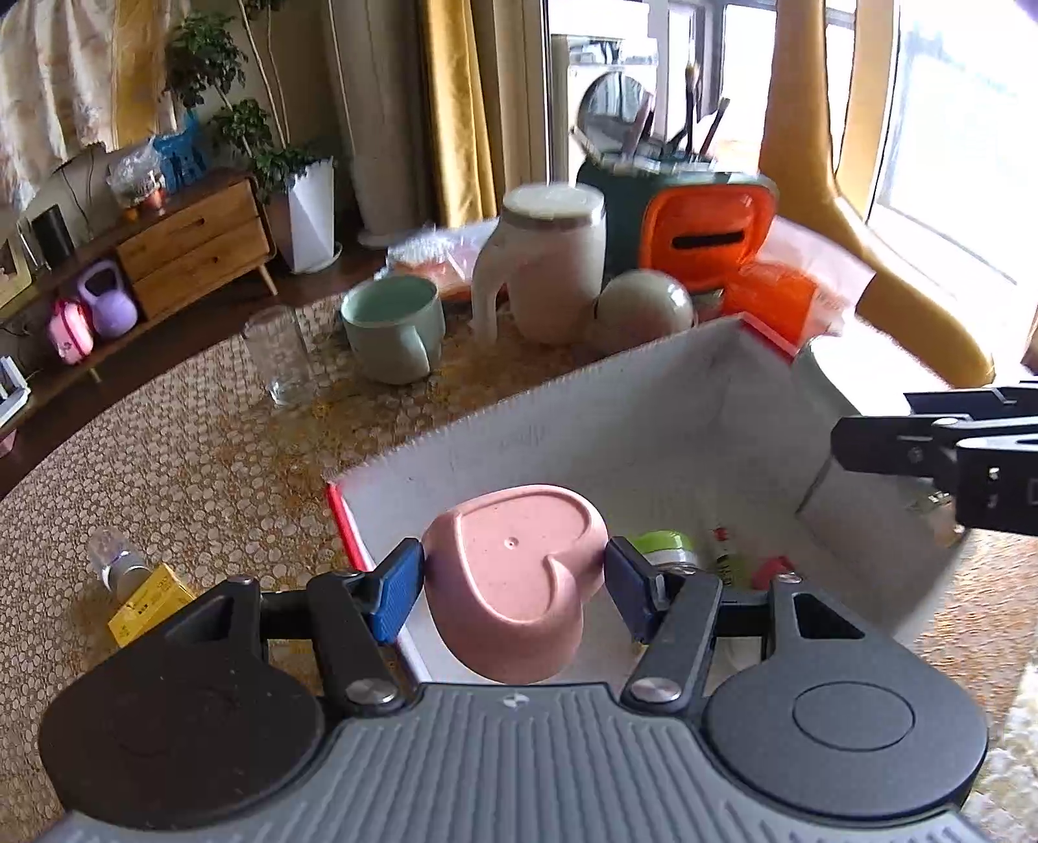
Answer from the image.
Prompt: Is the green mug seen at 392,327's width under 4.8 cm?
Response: no

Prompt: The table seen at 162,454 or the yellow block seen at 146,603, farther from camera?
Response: table

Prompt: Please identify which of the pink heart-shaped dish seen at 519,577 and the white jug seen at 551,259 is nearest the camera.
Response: pink heart-shaped dish

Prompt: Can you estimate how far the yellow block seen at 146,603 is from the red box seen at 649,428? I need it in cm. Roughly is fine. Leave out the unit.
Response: 37

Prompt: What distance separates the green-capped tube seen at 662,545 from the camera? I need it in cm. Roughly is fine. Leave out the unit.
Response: 25

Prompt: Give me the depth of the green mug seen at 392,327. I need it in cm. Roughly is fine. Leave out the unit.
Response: 37

